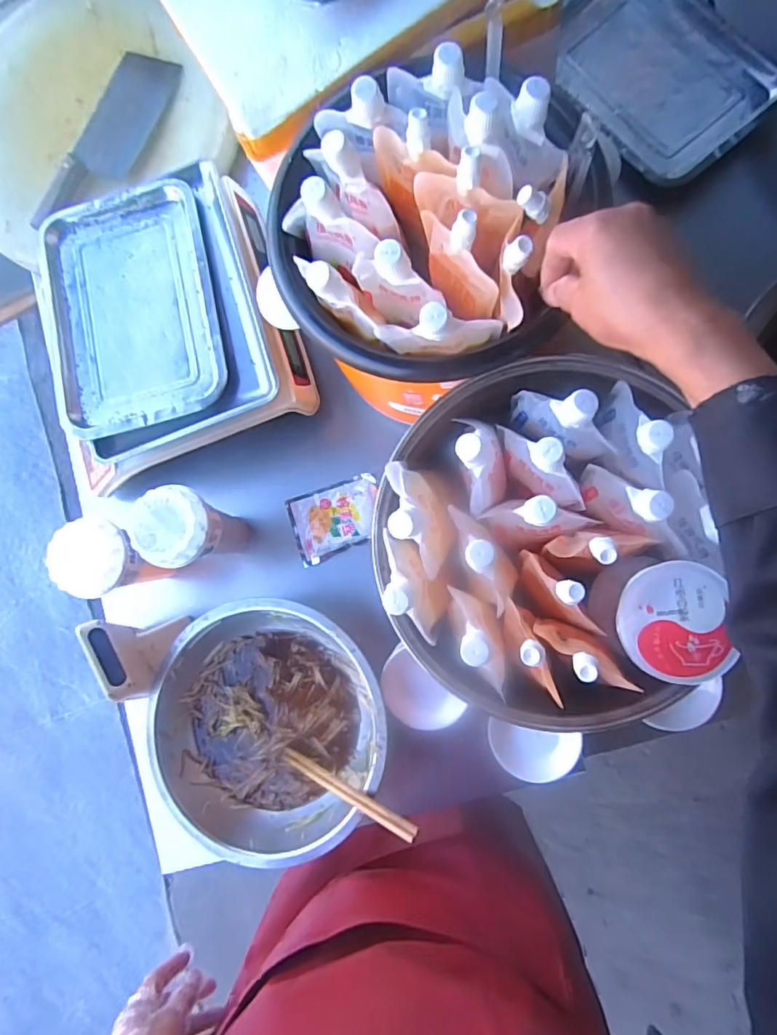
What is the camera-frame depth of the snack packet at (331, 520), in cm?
69.5
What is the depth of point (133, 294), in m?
0.637
